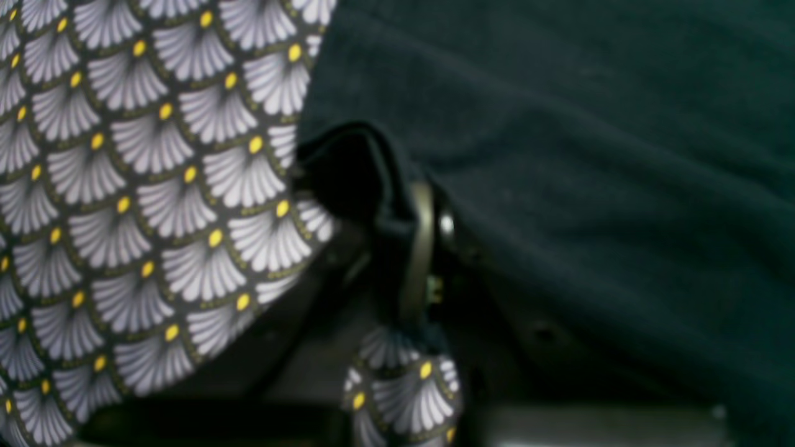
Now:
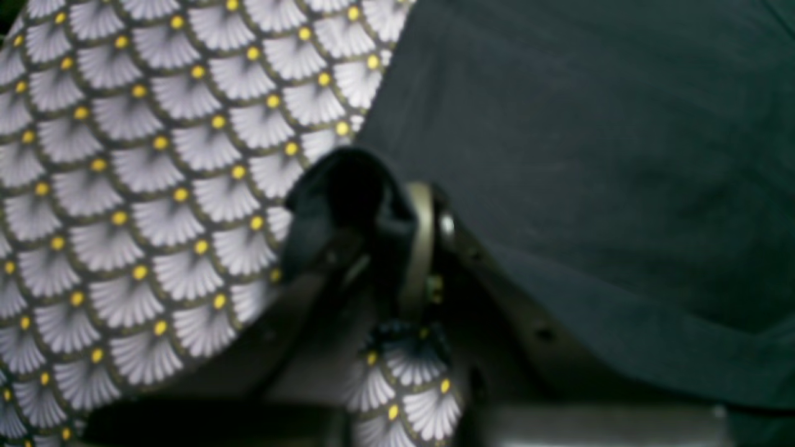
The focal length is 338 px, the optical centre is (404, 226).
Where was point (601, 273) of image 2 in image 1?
[691, 49]
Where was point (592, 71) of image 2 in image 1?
out of view
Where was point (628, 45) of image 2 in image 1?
out of view
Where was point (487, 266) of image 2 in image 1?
on the gripper
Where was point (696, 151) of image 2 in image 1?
out of view
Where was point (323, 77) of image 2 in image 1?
out of view
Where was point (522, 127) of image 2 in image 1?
out of view
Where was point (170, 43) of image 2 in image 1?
out of view
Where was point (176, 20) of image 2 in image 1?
out of view
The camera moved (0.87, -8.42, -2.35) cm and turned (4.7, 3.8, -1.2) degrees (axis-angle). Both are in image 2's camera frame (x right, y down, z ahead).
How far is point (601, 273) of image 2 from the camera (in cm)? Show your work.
Same point in image 1: (691, 49)
Lens distortion: small
Corrected for the turn = (691, 49) rotated by (-4.7, -3.8, 1.2) degrees = (648, 96)
Parallax in y = 96 - 273 = -177 px
Pixels from centre = 96 - 226 = -130 px
Depth = (focal length * move down - pixels from centre * move ahead) / parallax = (338 * (-8.42) - (-130) * (-2.35)) / (-177) = (-2845.96 - 305.5) / (-177) = -3151.46 / (-177) = 17.8 cm
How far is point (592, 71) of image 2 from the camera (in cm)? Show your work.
Same point in image 1: out of view, so can't triangulate
Estimated depth ~ 18.8 cm
